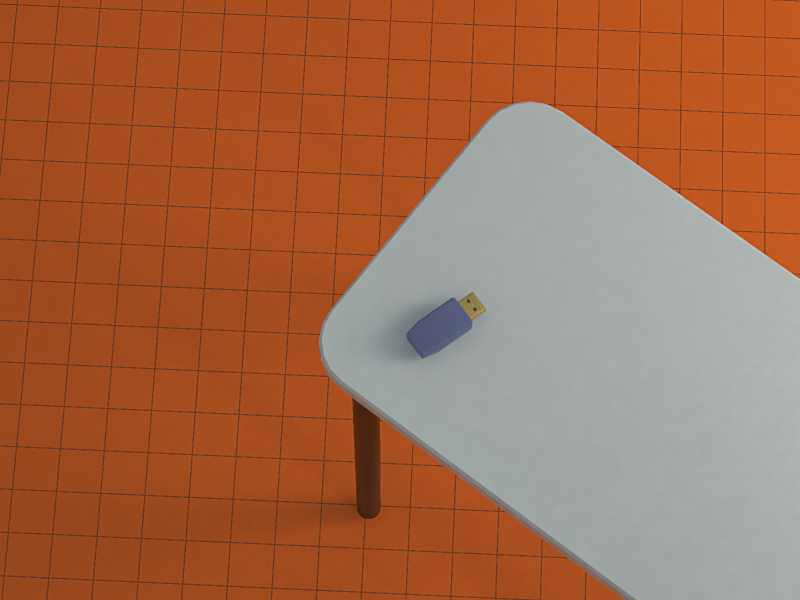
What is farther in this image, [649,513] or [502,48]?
[502,48]

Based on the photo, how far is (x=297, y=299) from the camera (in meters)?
1.140

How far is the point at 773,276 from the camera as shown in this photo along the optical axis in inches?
36.34

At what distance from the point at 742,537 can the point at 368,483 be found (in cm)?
20.6

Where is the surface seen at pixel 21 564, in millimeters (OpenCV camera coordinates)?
(-157, 110, 1102)

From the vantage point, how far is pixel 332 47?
1.179 metres

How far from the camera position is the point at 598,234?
928 mm

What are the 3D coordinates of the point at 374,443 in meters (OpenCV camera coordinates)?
(-0.010, 0.054, 1.002)

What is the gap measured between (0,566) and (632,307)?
1.068 ft

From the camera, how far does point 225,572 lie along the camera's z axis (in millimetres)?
1102

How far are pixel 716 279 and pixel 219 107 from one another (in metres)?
0.321

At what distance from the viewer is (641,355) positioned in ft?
2.997

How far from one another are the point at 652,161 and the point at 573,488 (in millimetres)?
296

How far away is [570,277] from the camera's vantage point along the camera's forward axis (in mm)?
923

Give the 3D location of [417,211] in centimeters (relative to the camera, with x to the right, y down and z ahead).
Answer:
(0.6, -3.1, 93.0)

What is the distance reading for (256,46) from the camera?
1179 millimetres

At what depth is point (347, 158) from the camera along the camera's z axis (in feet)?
3.811

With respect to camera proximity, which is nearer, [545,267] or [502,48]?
[545,267]

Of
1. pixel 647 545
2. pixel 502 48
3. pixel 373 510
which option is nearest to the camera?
pixel 647 545

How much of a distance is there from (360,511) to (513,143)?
8.85 inches

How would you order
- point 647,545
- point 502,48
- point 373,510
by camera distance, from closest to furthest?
point 647,545 < point 373,510 < point 502,48

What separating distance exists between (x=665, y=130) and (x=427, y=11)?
0.119 m
